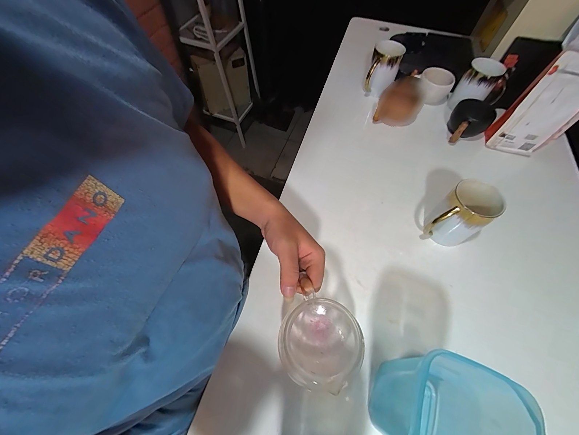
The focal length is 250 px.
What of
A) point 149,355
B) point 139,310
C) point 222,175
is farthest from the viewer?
point 222,175

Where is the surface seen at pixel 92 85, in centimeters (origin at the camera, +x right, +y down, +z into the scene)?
(-11.9, -8.0, 15.0)

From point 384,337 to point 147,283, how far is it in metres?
0.331

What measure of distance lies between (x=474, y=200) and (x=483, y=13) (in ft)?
2.144

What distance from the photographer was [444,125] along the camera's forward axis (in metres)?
0.602

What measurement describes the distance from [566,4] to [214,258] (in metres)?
0.819

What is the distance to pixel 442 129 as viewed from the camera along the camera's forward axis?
0.601 metres

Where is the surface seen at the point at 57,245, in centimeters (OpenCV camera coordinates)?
(-13.2, 1.6, 14.1)

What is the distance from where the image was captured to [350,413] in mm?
320

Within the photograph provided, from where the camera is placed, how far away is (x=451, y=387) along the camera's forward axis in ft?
0.991

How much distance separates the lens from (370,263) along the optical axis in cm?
43.2

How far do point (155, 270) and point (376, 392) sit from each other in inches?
12.60

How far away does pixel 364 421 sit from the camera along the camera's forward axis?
12.52 inches

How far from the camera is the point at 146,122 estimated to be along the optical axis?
0.181 meters

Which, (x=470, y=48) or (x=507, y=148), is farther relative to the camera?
(x=470, y=48)

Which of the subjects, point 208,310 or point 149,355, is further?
point 208,310

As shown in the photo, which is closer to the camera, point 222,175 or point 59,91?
point 59,91

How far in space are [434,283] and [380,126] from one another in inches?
14.65

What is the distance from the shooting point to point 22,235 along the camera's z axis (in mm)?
129

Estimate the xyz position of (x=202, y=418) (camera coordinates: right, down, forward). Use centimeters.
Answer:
(-11.0, 25.5, 31.7)

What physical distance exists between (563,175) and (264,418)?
73.4cm

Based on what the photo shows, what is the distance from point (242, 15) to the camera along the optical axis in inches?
54.79

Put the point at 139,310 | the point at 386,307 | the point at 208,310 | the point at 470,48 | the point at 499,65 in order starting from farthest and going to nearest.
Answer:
the point at 470,48 → the point at 499,65 → the point at 386,307 → the point at 208,310 → the point at 139,310
